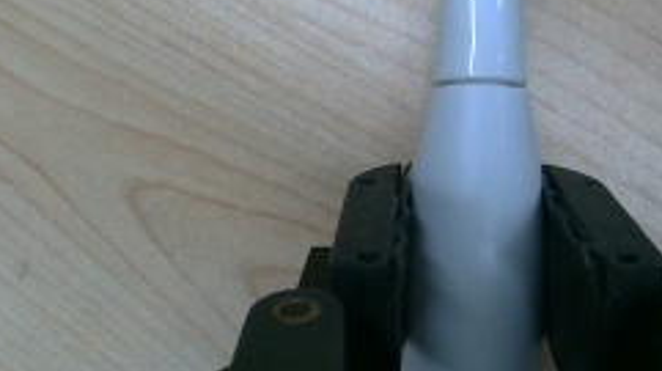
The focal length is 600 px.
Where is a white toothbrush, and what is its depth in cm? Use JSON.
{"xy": [471, 259], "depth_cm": 8.5}
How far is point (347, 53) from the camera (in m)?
0.11
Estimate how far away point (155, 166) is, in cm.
11.5
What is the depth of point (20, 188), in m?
0.12
